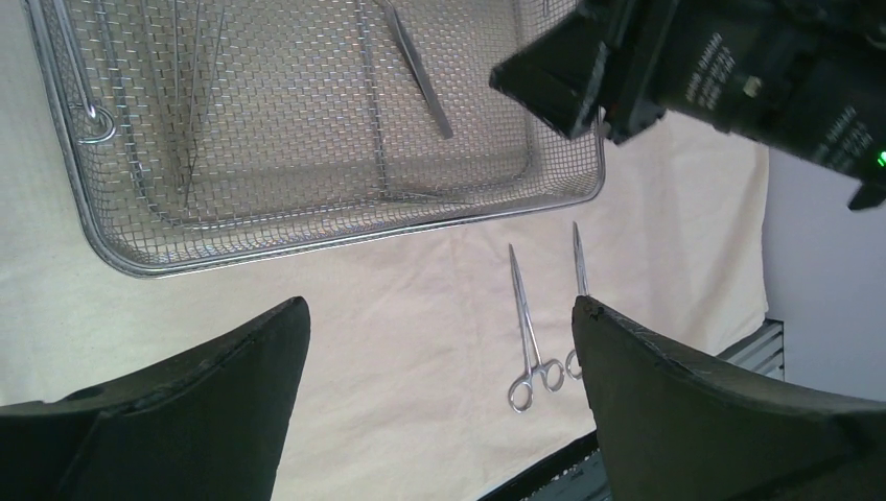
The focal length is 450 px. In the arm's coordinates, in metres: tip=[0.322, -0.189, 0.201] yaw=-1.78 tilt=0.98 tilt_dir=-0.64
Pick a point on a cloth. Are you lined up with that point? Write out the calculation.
Cloth: pixel (411, 432)
Spot straight below the gripper: (297, 271)
Offset right in the image: about 0.089 m
Offset up in the image: about -0.134 m
Image right, in the arm's axes = (cos(yaw), sin(yaw)) = (cos(-1.78), sin(-1.78)) = (-0.208, -0.978)
Image up, in the arm's axes = (-sin(yaw), cos(yaw)) = (0.978, -0.208)
Move = offset right * image right + offset up * image up = 0.089 * (-0.208, -0.978) + (-0.134) * (0.978, -0.208) = (-0.150, -0.059) m
Goal = tip + move = (0.322, -0.189) + (-0.150, -0.059) = (0.172, -0.248) m
Distance to move = sqrt((-0.150)^2 + (-0.059)^2) = 0.161 m
Lined up (within 0.02 m)? 0.161 >= 0.02, so no
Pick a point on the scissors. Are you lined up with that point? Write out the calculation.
Scissors: pixel (536, 367)
Spot straight below the gripper: (297, 271)
Offset right in the image: about 0.225 m
Offset up in the image: about -0.103 m
Image right, in the arm's axes = (cos(yaw), sin(yaw)) = (cos(-1.78), sin(-1.78)) = (-0.208, -0.978)
Image up, in the arm's axes = (-sin(yaw), cos(yaw)) = (0.978, -0.208)
Move = offset right * image right + offset up * image up = 0.225 * (-0.208, -0.978) + (-0.103) * (0.978, -0.208) = (-0.148, -0.199) m
Goal = tip + move = (0.322, -0.189) + (-0.148, -0.199) = (0.174, -0.388) m
Distance to move = sqrt((-0.148)^2 + (-0.199)^2) = 0.248 m
Lined up (within 0.02 m)? 0.248 >= 0.02, so no
